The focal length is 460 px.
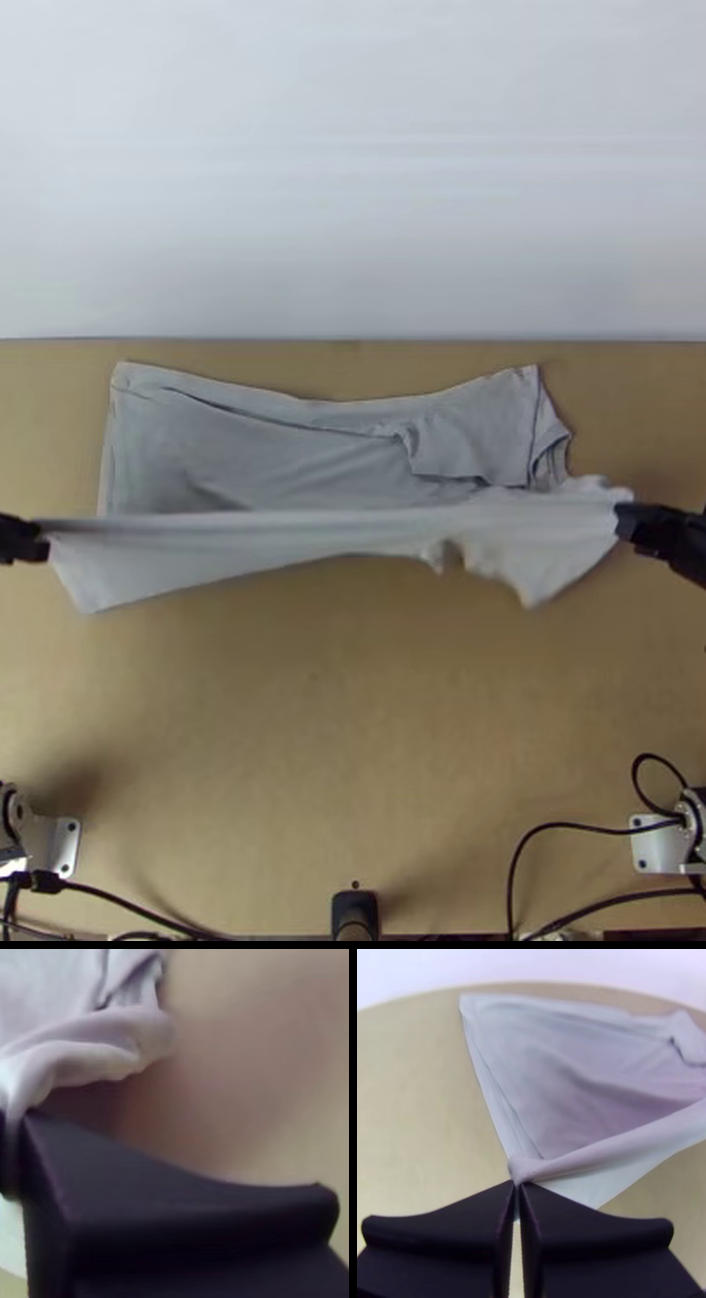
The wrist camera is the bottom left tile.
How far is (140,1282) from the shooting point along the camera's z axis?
4.5 cm

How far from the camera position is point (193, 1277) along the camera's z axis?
0.154ft

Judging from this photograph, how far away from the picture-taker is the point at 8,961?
14.69 inches

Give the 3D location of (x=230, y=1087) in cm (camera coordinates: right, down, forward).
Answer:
(3.8, -2.3, 30.3)

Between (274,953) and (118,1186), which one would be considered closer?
(118,1186)

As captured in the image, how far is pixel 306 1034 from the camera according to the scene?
0.303 meters

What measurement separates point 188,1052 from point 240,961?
8.4 cm

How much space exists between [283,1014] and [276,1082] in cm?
5.1

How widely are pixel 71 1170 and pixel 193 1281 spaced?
0.085ft

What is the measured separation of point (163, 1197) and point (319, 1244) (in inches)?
0.81

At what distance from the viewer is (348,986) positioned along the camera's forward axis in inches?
12.08

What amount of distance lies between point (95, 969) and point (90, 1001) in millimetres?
33

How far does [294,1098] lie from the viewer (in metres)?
0.291

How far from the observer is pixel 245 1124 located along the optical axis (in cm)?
29.4

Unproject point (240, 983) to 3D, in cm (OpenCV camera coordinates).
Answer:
(5.2, -9.9, 32.7)

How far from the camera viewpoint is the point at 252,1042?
31.1 centimetres

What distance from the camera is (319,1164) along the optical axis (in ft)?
0.902

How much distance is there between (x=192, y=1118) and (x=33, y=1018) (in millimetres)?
155

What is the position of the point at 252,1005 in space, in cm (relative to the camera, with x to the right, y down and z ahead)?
(5.8, -8.1, 32.0)
